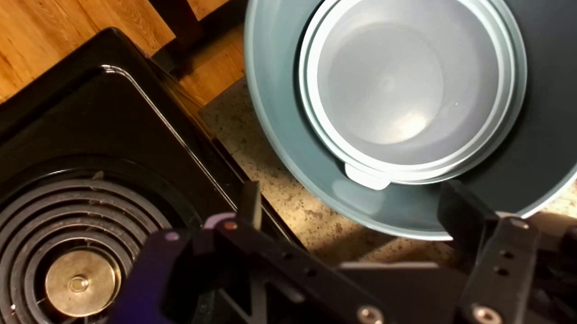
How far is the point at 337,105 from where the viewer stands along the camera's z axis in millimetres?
289

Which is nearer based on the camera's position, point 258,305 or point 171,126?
point 258,305

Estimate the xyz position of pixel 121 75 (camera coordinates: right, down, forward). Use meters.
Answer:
(-0.156, -0.081, 0.307)

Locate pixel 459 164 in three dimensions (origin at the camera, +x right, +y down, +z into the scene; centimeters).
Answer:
(14.1, 0.1, 27.6)

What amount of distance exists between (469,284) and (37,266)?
0.351 metres

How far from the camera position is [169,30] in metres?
1.156

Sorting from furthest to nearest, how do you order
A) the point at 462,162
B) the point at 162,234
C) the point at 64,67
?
the point at 64,67 → the point at 462,162 → the point at 162,234

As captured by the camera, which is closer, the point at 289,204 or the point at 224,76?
the point at 289,204

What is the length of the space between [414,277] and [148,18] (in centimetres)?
129.9

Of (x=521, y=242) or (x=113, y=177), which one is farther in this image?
(x=113, y=177)

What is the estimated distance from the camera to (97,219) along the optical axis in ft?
0.986

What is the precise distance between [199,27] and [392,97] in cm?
90.9

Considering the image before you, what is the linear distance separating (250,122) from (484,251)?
302 mm

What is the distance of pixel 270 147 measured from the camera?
0.371m

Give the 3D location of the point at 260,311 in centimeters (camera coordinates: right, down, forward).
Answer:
(-0.9, 4.5, 10.0)

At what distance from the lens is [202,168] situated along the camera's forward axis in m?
0.312

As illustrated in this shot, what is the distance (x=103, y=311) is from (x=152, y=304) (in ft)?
0.912

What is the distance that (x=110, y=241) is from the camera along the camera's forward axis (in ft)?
0.985

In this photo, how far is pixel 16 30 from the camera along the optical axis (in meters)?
1.129

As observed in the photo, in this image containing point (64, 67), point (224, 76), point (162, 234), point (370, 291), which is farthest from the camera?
point (224, 76)

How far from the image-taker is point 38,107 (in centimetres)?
30.2

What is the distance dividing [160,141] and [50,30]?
1167 mm

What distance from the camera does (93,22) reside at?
114.2 cm
